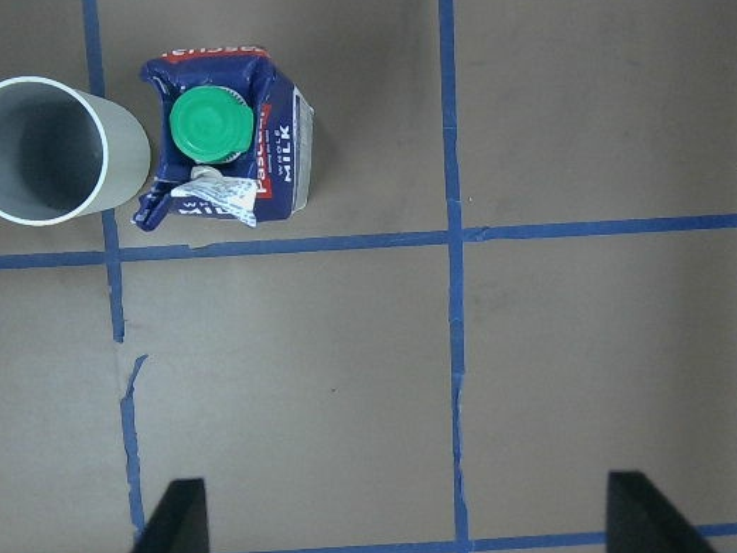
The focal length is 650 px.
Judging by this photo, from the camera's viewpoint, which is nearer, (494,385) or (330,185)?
(330,185)

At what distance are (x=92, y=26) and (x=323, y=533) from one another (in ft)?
1.33

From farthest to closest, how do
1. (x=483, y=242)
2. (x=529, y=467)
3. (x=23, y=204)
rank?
(x=529, y=467), (x=483, y=242), (x=23, y=204)

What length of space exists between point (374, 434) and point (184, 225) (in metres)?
0.21

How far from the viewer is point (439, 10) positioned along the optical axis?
0.44 meters

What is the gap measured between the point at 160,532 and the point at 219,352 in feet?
1.20

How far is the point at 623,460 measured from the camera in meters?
0.51

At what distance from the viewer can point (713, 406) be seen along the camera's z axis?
0.50 meters

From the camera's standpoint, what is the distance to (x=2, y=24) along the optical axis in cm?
43.4

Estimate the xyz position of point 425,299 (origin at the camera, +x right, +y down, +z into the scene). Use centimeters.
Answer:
(4.1, 1.6, 47.8)

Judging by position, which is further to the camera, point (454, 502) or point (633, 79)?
point (454, 502)

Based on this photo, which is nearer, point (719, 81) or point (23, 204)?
point (23, 204)

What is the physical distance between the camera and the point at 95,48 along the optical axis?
43.9 cm

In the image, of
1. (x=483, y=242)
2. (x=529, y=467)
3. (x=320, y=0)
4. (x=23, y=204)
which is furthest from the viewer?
(x=529, y=467)

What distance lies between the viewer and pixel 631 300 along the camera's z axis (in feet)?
1.58

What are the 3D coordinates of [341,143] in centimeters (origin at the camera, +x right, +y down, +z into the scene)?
(-1.9, -9.4, 45.6)

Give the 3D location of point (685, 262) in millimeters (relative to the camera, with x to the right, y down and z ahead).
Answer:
(231, -10, 479)

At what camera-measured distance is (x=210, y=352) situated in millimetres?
480

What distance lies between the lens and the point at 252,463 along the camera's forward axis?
496mm

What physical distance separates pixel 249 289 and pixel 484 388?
0.19 m

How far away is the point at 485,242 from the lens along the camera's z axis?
0.47 m

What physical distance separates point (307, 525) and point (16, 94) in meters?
0.36

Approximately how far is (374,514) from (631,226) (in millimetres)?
287
